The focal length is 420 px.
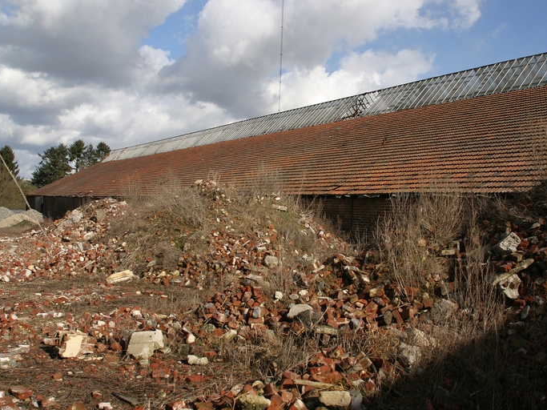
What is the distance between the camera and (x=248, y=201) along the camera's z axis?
11.1 m

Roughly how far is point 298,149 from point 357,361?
42.4 feet

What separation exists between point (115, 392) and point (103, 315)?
2342 mm

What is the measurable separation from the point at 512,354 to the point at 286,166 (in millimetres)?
11426

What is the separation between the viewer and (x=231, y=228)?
1016 cm

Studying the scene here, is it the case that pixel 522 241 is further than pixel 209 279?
No

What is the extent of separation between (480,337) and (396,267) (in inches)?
76.7

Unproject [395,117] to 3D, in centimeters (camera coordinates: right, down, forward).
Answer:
(456, -329, 1570)

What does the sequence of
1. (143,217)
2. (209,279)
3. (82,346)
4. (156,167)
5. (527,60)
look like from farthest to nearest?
(156,167), (527,60), (143,217), (209,279), (82,346)

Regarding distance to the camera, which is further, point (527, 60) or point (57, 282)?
point (527, 60)

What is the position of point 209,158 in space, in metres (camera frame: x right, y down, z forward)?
(-3.27, -2.35, 21.46)

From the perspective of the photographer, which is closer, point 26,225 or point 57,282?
point 57,282

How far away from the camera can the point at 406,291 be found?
5.81m

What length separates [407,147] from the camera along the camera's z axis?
40.1ft

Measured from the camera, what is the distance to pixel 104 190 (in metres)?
22.9

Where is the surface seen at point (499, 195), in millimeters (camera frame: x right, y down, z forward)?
(4423, -181, 8189)

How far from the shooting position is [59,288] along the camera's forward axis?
8419 millimetres

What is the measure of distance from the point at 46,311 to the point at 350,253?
17.5ft

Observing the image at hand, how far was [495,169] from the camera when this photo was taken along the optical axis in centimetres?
922

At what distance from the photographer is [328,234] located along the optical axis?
1062 centimetres

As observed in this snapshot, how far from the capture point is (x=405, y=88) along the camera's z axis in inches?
683

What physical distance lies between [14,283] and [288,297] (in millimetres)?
6344

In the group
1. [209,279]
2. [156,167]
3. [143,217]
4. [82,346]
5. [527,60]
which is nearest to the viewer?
[82,346]
